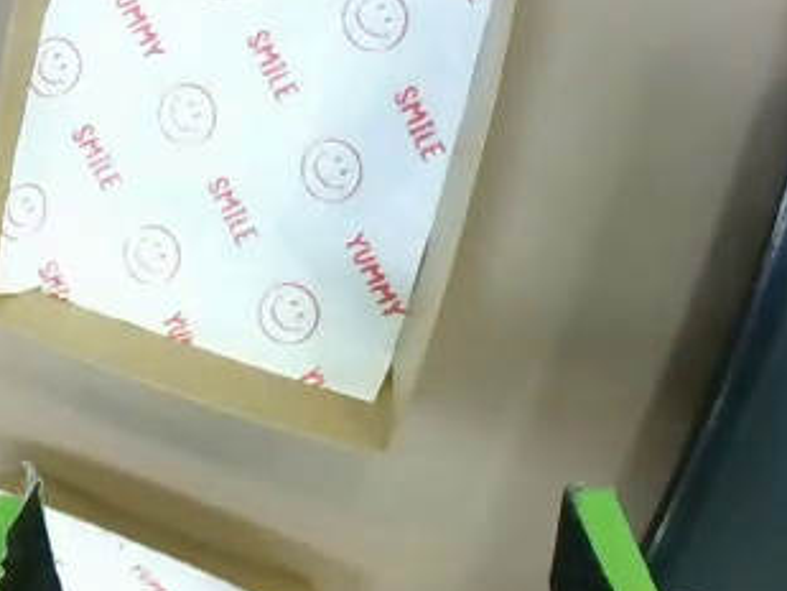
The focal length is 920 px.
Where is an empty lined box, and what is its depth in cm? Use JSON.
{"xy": [261, 133], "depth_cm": 25.4}
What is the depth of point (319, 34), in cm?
24.3
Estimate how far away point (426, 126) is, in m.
0.240
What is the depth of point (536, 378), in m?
0.247
